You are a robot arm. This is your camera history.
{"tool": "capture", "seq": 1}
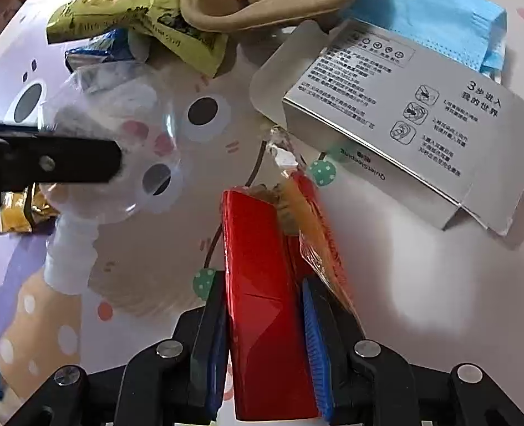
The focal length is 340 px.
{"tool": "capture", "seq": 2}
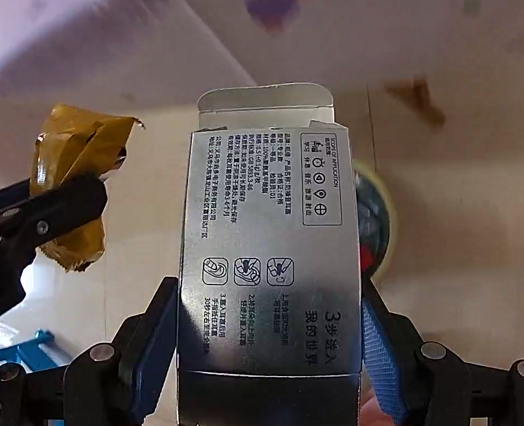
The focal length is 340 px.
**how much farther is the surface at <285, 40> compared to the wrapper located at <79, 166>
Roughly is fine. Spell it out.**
six centimetres

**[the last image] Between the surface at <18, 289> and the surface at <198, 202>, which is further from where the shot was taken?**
the surface at <198, 202>

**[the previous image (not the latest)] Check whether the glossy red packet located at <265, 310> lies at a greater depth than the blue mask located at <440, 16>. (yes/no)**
no

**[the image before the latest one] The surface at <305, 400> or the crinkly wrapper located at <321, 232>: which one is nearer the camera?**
the surface at <305, 400>

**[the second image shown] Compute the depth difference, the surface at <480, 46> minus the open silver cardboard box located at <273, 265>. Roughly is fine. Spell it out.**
seven centimetres

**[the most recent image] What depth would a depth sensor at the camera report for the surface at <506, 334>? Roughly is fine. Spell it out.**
fifty-six centimetres

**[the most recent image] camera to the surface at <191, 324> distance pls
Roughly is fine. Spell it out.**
eleven centimetres

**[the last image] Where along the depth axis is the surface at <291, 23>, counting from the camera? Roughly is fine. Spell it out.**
nineteen centimetres

